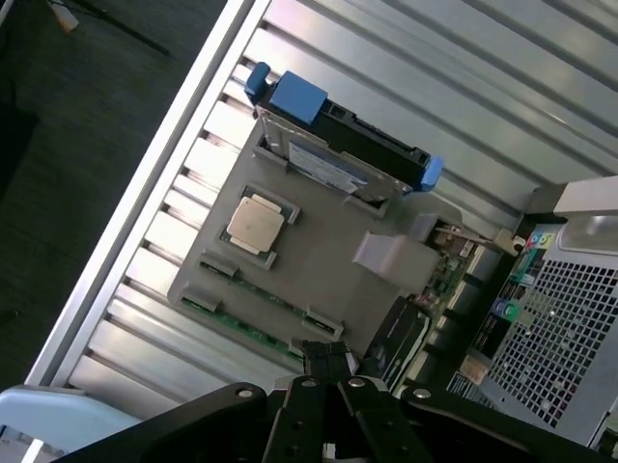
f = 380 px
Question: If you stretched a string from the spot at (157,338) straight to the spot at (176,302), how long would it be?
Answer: A straight line from the spot at (157,338) to the spot at (176,302) would be 57 millimetres long.

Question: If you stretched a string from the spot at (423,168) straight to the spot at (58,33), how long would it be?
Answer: A straight line from the spot at (423,168) to the spot at (58,33) would be 1449 millimetres long.

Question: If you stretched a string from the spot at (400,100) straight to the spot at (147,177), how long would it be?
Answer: A straight line from the spot at (400,100) to the spot at (147,177) would be 255 millimetres long.

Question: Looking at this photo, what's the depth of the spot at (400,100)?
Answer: Judging by eye, the spot at (400,100) is 369 millimetres from the camera.

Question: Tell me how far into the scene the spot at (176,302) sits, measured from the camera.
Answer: The distance between the camera and the spot at (176,302) comes out to 338 millimetres.

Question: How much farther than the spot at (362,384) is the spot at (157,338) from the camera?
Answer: From the viewpoint, the spot at (157,338) is farther than the spot at (362,384) by approximately 259 millimetres.

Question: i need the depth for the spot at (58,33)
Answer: The camera is separated from the spot at (58,33) by 1204 millimetres.

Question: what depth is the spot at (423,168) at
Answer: Measured from the camera, the spot at (423,168) is 215 millimetres away.

